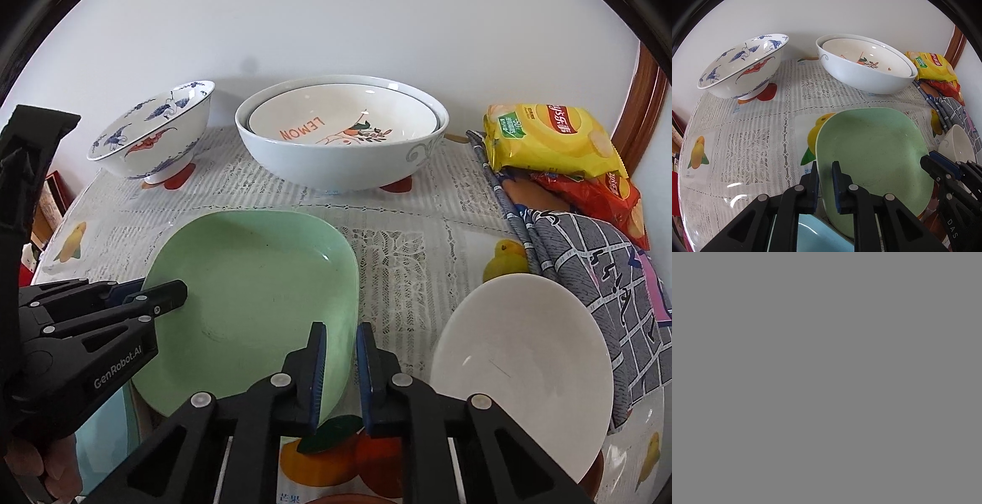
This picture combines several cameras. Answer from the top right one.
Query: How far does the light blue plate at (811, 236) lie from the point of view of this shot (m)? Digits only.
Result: 0.09
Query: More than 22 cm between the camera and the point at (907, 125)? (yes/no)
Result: No
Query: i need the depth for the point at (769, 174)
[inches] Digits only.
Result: 5
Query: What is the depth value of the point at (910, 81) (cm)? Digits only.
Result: 14
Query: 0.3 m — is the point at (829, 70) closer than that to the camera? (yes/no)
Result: Yes
